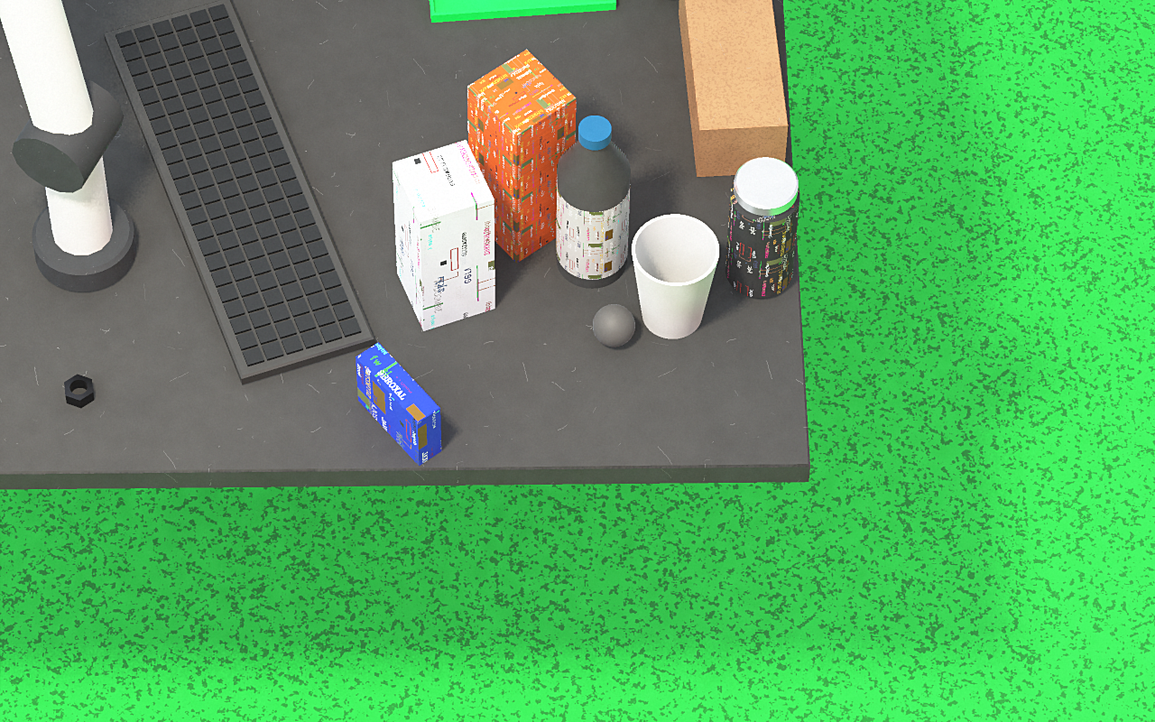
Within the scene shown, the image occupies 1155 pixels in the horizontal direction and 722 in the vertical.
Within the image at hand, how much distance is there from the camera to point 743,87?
156.09 inches

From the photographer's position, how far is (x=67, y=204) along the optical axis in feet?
12.568

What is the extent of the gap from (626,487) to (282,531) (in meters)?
0.383

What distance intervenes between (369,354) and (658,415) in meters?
0.275

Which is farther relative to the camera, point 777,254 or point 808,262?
point 808,262

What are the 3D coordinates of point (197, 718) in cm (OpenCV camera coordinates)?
(-40.6, 38.2, 444.1)

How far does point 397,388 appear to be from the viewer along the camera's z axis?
3772 mm

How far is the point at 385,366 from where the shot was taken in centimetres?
378.5

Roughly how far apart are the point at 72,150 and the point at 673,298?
564mm

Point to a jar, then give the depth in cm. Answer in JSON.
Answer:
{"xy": [762, 227], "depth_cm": 382.1}

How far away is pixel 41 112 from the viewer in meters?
3.723

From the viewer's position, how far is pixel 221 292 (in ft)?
12.786

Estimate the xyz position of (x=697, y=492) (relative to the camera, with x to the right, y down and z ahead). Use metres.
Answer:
(0.133, 0.145, 4.607)

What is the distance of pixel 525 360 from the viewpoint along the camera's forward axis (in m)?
3.879

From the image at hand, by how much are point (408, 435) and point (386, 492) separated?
81.9 centimetres

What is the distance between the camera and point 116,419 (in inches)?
151.07

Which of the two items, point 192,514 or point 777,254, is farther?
point 192,514

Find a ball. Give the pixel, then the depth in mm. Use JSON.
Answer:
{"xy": [614, 325], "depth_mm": 3858}
